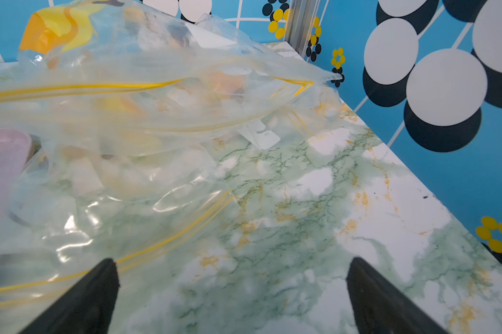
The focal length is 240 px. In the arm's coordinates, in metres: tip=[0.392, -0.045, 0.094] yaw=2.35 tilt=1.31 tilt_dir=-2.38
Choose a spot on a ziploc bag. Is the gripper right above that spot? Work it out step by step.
Ziploc bag: at (86, 210)
Spot straight below the gripper: (217, 325)
Gap right in the image ≈ -0.109 m
Gap up in the image ≈ 0.067 m
Image right, in the arm's axes = (cos(yaw), sin(yaw)) = (cos(2.35), sin(2.35)) = (-0.703, 0.711)
Image up, in the arm's axes = (-sin(yaw), cos(yaw)) = (-0.711, -0.703)
Move = gap right * image right + gap up * image up = -0.109 * (-0.703, 0.711) + 0.067 * (-0.711, -0.703) = (0.029, -0.125) m
Target = tip + move = (0.392, -0.045) + (0.029, -0.125) = (0.421, -0.170) m
Length of the move = sqrt(0.029^2 + (-0.125)^2) = 0.128 m
Lined up (within 0.02 m)? 0.128 >= 0.02, so no
